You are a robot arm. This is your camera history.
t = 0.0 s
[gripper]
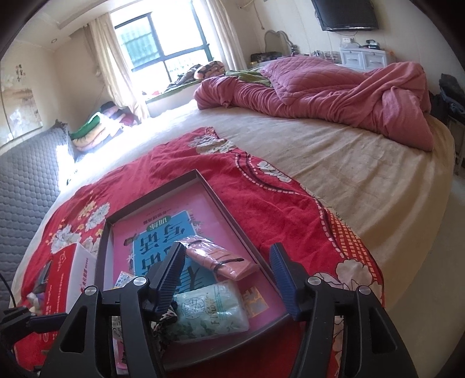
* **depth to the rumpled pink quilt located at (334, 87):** 44.6 cm
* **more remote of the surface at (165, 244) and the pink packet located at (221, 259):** the surface at (165, 244)
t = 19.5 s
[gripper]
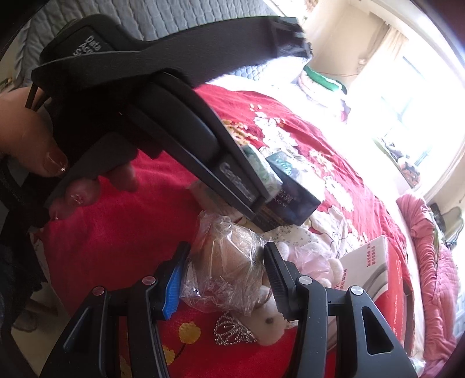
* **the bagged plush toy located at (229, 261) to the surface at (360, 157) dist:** 115.8 cm
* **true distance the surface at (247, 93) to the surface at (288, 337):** 57.8 cm
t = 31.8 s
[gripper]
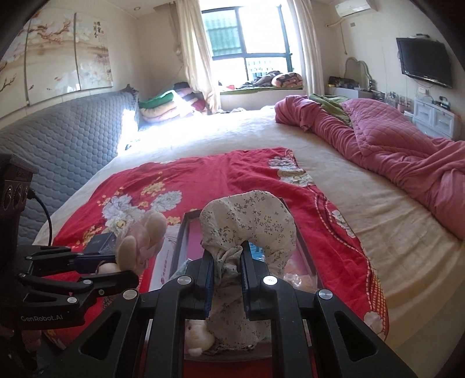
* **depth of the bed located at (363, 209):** 34.1 cm
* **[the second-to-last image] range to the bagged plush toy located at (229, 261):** 9.7 cm
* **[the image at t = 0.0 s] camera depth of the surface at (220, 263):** 16.7 cm
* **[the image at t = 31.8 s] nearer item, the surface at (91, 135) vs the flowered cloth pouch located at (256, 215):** the flowered cloth pouch located at (256, 215)
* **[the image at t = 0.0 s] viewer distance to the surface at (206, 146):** 49.5 cm
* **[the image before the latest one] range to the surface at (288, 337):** 11.2 cm
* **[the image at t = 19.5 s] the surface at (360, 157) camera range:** 87.2 cm
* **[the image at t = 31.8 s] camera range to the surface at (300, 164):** 58.2 cm
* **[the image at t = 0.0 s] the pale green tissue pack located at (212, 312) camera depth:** 13.4 cm
